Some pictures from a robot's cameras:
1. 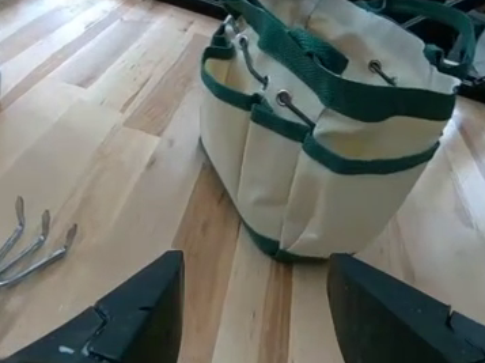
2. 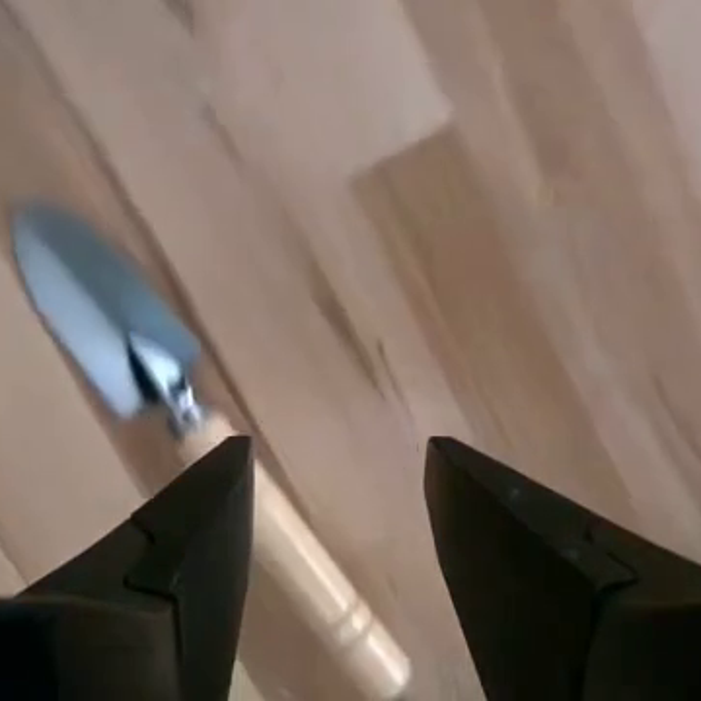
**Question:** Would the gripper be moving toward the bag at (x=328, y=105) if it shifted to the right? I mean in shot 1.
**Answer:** yes

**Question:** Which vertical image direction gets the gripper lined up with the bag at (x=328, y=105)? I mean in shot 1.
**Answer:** up

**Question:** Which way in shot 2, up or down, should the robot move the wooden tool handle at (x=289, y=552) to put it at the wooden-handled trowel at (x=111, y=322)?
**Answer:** up

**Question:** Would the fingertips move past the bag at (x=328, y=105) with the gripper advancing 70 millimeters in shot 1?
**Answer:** no

